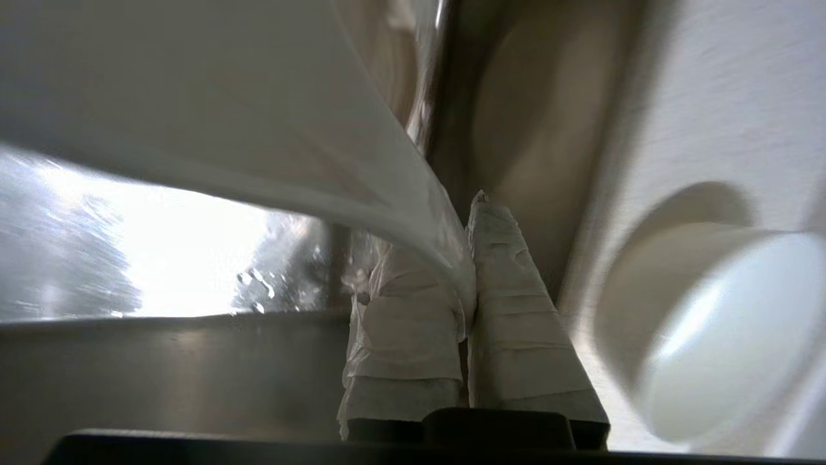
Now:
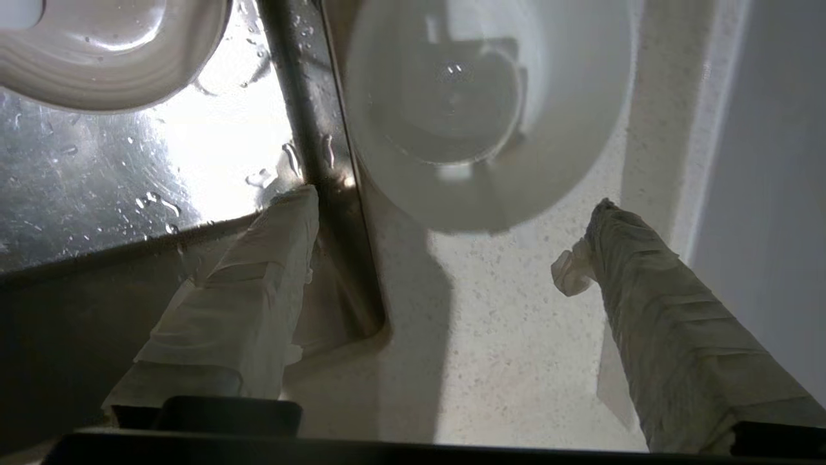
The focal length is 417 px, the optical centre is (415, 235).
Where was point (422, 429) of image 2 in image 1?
out of view
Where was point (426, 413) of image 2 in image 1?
out of view
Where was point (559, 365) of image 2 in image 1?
out of view
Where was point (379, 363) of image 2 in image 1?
out of view
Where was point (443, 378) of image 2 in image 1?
out of view
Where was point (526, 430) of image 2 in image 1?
out of view
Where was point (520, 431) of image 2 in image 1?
out of view
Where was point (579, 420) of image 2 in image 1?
out of view
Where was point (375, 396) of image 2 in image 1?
out of view
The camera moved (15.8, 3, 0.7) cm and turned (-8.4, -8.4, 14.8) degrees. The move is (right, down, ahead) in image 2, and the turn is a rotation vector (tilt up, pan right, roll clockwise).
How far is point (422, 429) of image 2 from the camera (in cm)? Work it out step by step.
In image 1: out of view, so can't triangulate
Depth ≈ 29.7 cm
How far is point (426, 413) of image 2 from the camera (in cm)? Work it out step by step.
In image 1: out of view, so can't triangulate
Depth ≈ 29.1 cm
